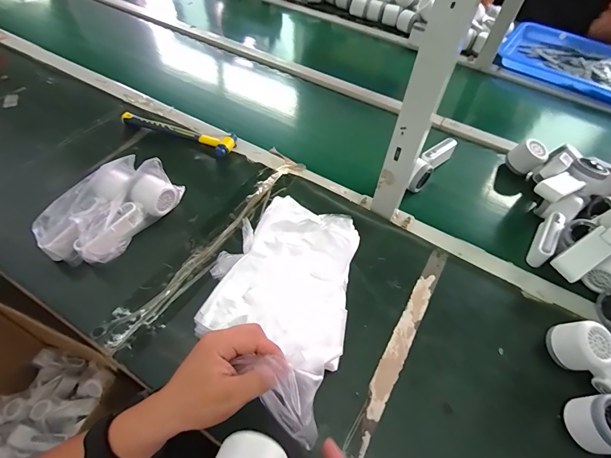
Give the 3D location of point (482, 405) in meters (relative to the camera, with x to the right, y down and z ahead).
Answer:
(0.223, 0.224, 0.443)

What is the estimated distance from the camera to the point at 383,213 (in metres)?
0.60

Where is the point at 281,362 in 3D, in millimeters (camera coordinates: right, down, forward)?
(-22, 123, 322)

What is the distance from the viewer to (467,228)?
863mm

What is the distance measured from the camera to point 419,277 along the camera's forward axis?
54.3cm

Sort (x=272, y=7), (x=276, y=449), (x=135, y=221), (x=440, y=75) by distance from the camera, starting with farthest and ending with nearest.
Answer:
1. (x=272, y=7)
2. (x=135, y=221)
3. (x=440, y=75)
4. (x=276, y=449)

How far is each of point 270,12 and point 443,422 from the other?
4.615 feet

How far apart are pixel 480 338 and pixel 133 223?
1.755 feet

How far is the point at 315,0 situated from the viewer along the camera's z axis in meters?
1.20

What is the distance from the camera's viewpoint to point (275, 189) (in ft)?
2.07

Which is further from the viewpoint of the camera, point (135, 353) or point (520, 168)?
point (520, 168)

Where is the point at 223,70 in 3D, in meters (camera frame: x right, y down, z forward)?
(-0.609, -1.181, 2.610)

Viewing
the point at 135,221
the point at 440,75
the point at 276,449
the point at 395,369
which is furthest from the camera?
the point at 135,221

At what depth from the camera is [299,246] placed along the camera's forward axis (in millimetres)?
498

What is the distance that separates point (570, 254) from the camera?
0.52 m

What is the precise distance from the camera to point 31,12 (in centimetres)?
171.0

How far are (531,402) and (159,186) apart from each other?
60.4cm

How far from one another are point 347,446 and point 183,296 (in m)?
0.29

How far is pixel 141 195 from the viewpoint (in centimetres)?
55.3

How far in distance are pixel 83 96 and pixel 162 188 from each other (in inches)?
16.82

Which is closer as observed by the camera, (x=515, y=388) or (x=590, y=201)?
(x=515, y=388)

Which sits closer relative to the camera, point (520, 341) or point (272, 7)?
point (520, 341)

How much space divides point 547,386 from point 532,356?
4.0 cm
